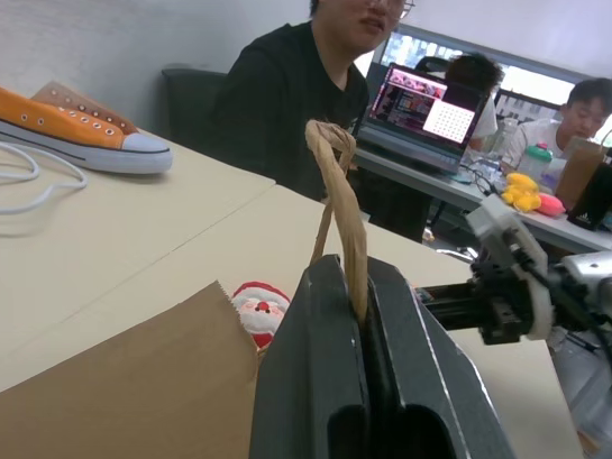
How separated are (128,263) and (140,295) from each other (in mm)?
51

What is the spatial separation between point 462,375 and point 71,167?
0.582 meters

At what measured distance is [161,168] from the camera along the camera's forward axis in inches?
23.55

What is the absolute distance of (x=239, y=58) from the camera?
0.886 metres

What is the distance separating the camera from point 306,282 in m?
0.075

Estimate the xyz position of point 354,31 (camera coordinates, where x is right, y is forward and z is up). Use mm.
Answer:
(94, 874, 389)

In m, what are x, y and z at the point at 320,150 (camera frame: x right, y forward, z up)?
(0.003, 0.083, 0.015)

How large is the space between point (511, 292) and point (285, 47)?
0.717m

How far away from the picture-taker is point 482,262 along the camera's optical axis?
0.352m

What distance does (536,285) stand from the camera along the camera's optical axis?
1.059ft

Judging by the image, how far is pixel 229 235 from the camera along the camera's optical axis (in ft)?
1.758

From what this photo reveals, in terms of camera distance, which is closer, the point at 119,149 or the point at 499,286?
the point at 499,286

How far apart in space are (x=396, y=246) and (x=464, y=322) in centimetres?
35.0

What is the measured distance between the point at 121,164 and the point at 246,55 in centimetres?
41.6

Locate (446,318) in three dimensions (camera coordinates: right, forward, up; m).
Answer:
(0.106, 0.336, -0.067)

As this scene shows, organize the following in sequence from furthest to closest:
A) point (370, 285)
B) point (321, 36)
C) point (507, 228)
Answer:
point (321, 36)
point (507, 228)
point (370, 285)

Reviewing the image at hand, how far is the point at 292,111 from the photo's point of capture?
35.57 inches

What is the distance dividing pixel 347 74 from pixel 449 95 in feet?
1.816

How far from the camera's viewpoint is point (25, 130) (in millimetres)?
576

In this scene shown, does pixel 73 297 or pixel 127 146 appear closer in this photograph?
pixel 73 297

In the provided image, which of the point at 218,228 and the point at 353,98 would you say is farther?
the point at 353,98

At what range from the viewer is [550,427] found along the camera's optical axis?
1.245 ft

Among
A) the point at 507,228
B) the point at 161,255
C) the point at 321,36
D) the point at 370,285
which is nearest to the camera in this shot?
the point at 370,285
